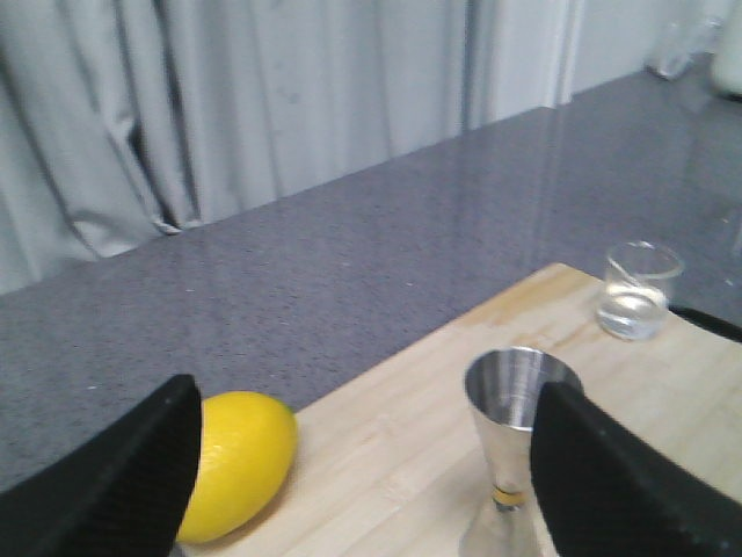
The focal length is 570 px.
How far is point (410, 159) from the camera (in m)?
0.820
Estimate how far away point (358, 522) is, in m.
0.310
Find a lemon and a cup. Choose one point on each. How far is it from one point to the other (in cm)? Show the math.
Lemon: at (248, 432), depth ≈ 29.2 cm
Cup: at (642, 269), depth ≈ 41.7 cm
Gap in the image plane ≈ 27.1 cm
Depth gap = 41.7 - 29.2 = 12.5 cm
Distance = √(gap in the image plane² + depth gap²) = √(27.1² + 12.5²) = 29.8 cm
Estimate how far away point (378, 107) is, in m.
0.784
